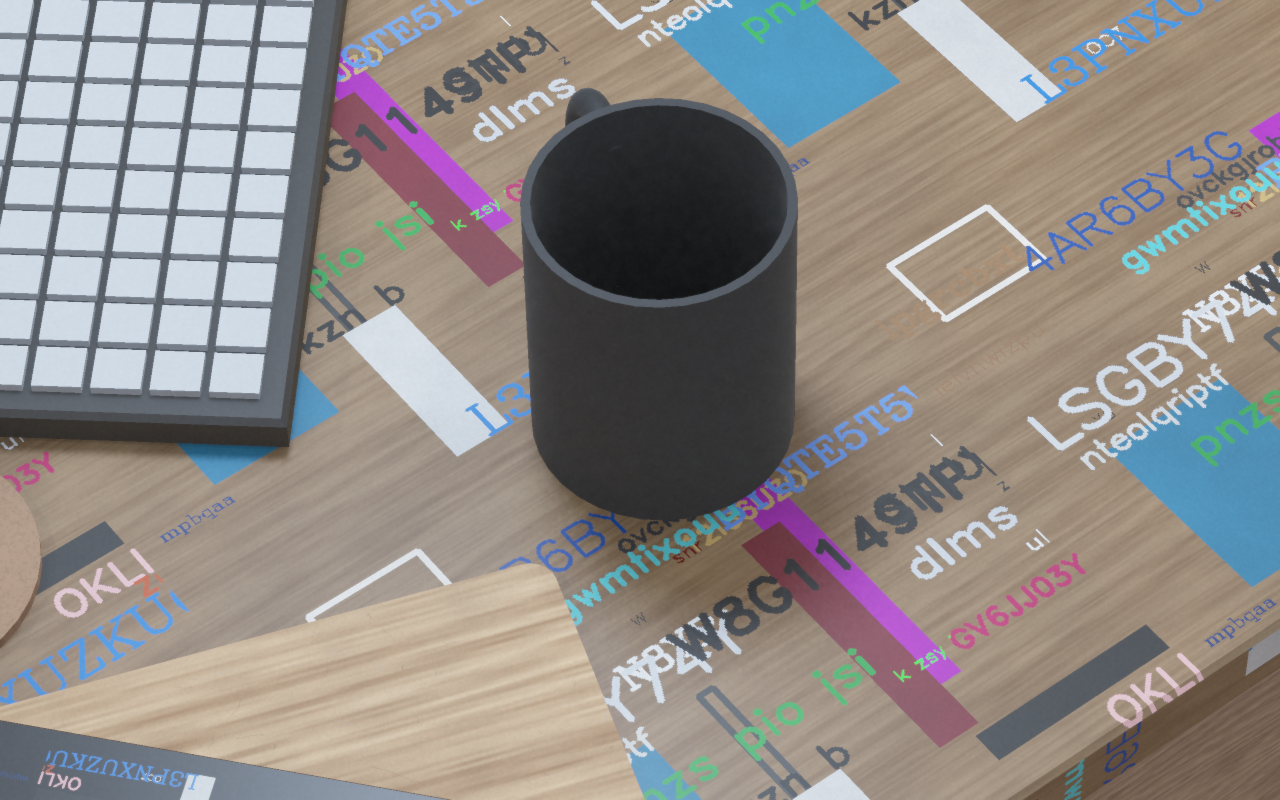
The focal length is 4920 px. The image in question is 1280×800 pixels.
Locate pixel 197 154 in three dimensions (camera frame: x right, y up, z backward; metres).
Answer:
(-0.146, 0.081, -1.626)

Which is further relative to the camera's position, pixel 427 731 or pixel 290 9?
pixel 290 9

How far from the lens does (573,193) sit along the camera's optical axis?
5.035ft

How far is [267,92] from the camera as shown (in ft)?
5.392

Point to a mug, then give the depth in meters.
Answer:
(666, 366), 1.490 meters

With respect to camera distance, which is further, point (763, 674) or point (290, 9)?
point (290, 9)

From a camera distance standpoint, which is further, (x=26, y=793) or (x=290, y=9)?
(x=290, y=9)

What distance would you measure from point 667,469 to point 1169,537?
159 millimetres

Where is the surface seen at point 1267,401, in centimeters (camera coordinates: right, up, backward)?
(20.1, 0.0, -157.6)

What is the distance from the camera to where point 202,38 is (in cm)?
166.3

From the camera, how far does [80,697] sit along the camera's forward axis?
1507mm

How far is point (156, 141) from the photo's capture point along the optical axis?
1630 mm

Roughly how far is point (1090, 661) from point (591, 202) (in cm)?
21.2

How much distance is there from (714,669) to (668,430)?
0.075 metres

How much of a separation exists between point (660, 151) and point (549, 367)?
78 millimetres

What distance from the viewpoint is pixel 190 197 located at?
1.615 m

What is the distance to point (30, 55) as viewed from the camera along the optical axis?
65.34 inches

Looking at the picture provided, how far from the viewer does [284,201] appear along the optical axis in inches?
63.50
